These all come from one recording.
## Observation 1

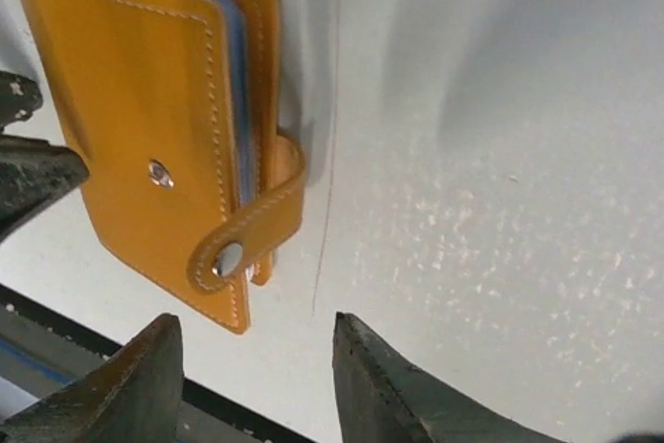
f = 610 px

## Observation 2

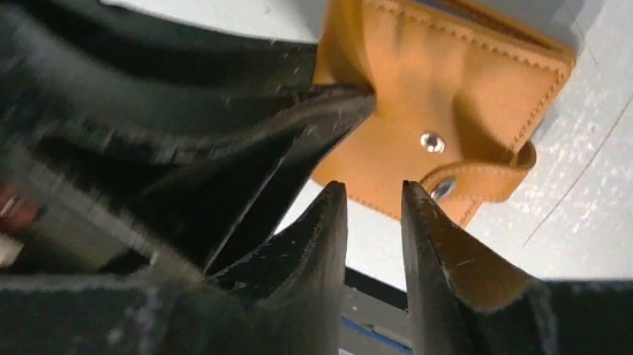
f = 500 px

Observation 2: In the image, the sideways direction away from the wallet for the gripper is left.
